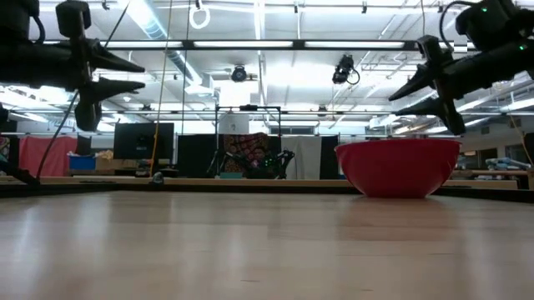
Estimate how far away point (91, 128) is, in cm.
44.1
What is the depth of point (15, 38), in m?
0.39
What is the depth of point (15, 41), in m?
0.40
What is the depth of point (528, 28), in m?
0.41
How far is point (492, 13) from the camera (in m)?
0.44
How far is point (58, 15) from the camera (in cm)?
34.9
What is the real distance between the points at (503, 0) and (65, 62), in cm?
68.2
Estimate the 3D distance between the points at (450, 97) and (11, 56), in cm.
67.5
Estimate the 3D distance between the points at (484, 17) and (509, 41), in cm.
5.4
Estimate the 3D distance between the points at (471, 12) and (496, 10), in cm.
3.2
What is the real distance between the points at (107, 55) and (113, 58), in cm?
1.1
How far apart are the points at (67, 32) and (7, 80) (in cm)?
11.6
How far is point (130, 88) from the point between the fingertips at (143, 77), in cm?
2.7
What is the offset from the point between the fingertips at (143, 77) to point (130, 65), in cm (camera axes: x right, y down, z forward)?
-1.0, -1.4, -2.1
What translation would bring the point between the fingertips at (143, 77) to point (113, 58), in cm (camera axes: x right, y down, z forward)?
-3.3, -2.3, -2.7
